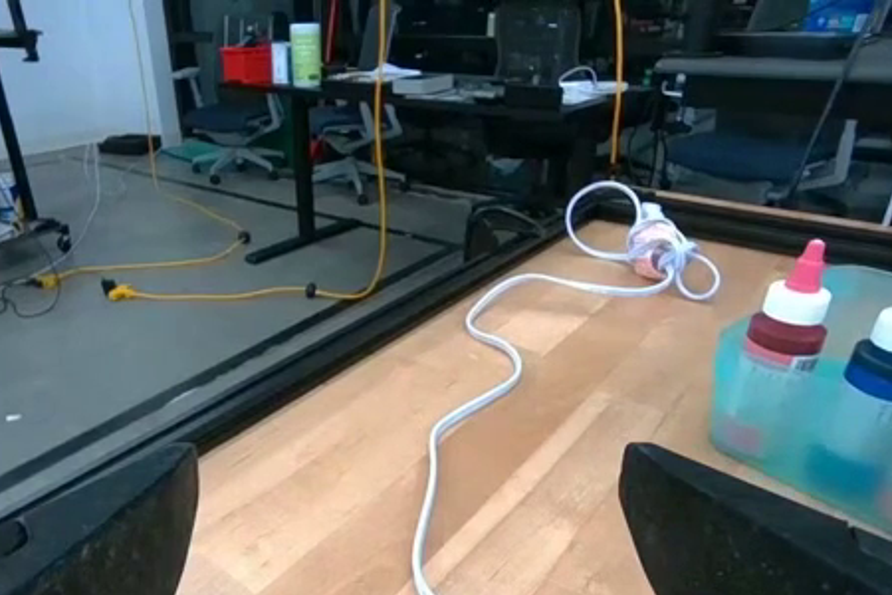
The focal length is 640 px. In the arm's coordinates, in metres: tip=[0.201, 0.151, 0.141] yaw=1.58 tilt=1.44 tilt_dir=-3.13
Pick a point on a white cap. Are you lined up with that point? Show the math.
White cap: pixel (797, 308)
Spot straight below the gripper: below the picture
Gap right in the picture ≈ 0.209 m
Gap up in the picture ≈ 0.208 m
Picture right, in the arm's axes = (cos(yaw), sin(yaw)) = (cos(1.58), sin(1.58)) = (-0.009, 1.000)
Picture up, in the arm's axes = (-sin(yaw), cos(yaw)) = (-1.000, -0.009)
Move = gap right · picture right + gap up · picture up = 0.209 · (-0.009, 1.000) + 0.208 · (-1.000, -0.009) = (-0.210, 0.207) m
New position = tip + move = (0.201, 0.151) + (-0.210, 0.207) = (-0.009, 0.358) m
Length of the move = √((-0.210)² + 0.207²) = 0.295 m
Lined up (within 0.02 m)? 0.295 ≥ 0.02, so no
